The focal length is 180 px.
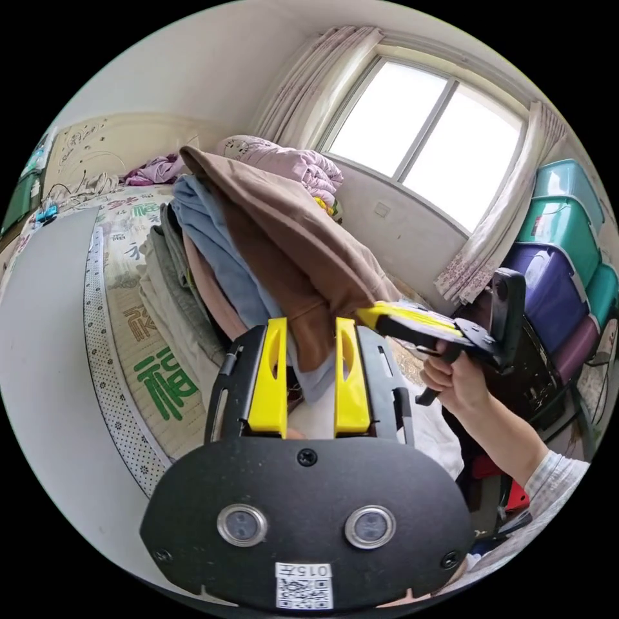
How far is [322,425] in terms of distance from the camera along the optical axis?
25.5cm

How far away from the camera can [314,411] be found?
268 millimetres

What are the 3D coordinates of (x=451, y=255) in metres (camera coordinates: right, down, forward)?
(1.081, -0.463, 1.099)

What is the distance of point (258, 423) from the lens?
0.06 meters

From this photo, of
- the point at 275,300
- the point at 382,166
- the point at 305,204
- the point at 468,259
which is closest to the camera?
the point at 275,300

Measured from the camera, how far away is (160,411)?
19.3cm

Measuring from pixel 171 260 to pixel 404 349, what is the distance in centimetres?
72.5

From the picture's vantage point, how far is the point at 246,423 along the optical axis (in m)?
0.06

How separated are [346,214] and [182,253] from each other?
1.48 meters

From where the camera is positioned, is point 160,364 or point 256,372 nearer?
point 256,372

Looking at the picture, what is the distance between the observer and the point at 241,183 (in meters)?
0.24

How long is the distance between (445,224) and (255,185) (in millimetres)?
1469

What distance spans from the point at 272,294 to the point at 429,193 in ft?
5.77

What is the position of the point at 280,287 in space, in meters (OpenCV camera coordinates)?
(-0.039, -0.035, 0.225)

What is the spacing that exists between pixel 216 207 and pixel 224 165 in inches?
3.99

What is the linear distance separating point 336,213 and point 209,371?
1.47 m

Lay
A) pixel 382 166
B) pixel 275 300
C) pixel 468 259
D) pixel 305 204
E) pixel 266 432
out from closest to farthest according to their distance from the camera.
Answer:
pixel 266 432 < pixel 275 300 < pixel 305 204 < pixel 468 259 < pixel 382 166

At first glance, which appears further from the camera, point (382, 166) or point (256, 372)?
point (382, 166)

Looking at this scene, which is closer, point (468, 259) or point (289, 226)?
point (289, 226)

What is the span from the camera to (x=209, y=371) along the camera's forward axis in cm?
23.7

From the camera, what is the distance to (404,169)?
1191 mm

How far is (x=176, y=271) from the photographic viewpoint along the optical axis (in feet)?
0.92

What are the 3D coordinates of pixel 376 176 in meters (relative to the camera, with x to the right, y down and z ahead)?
(0.545, -1.158, 1.199)
